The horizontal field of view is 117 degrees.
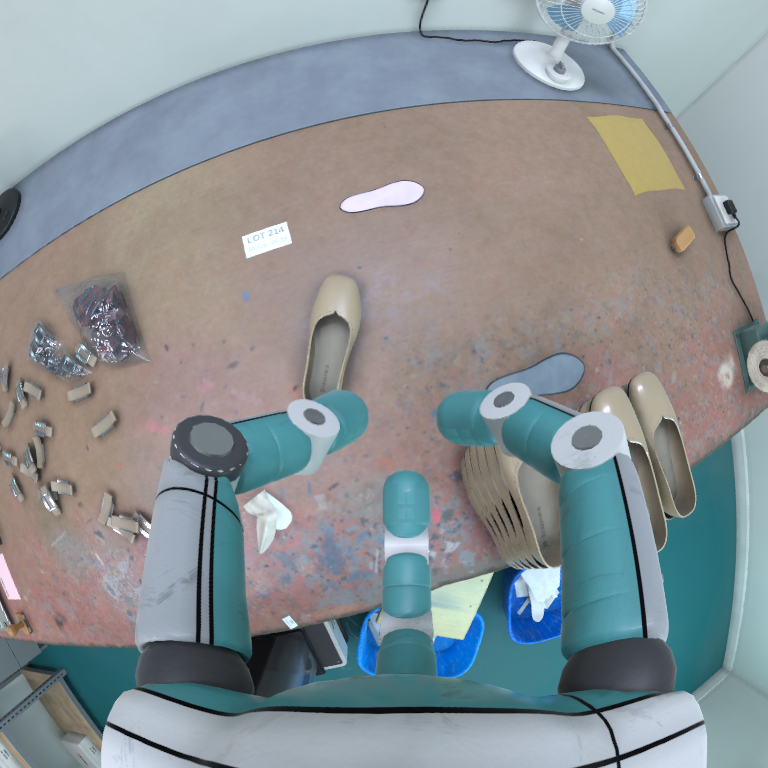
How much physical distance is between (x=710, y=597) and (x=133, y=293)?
296.5cm

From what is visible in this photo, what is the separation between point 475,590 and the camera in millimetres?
885

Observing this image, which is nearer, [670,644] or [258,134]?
[258,134]

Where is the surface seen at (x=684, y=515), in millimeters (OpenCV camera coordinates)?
(432, 189, 395)

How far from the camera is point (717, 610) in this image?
138.6 cm

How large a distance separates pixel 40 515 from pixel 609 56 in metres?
1.996

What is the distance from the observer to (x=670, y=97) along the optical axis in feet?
3.199

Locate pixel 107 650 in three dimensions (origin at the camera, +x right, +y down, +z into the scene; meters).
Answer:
(-1.405, 1.354, 1.190)

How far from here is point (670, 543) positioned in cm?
138.9

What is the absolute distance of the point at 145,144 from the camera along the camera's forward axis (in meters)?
0.607

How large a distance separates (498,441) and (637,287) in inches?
30.35

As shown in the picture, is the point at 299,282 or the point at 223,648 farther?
the point at 299,282

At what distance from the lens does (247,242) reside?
0.607 m

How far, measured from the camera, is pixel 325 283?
59.0 centimetres

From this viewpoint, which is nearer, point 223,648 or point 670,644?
point 223,648

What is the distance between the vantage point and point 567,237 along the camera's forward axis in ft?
2.117

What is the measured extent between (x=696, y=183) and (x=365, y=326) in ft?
3.401

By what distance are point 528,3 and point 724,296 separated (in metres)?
0.941

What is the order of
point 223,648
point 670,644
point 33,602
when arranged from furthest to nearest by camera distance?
point 670,644 → point 33,602 → point 223,648

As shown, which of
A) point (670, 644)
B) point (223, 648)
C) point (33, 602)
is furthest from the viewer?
point (670, 644)

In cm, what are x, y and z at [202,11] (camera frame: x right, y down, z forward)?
(-38.2, -78.4, 44.0)

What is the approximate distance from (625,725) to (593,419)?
0.065 metres

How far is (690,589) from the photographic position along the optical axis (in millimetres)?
1382
